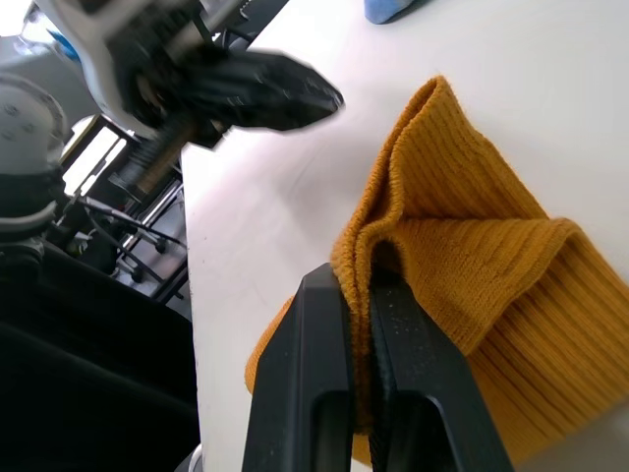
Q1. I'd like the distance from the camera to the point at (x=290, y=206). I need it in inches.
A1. 10.0 in

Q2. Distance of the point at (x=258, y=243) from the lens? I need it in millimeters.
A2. 258 mm

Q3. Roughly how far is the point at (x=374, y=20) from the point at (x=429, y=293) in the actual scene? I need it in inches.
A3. 11.2 in

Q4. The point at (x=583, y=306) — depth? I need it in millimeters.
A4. 86 mm

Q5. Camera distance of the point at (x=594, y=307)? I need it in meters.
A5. 0.086 m

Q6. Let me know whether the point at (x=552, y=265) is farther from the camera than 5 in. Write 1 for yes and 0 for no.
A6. 0

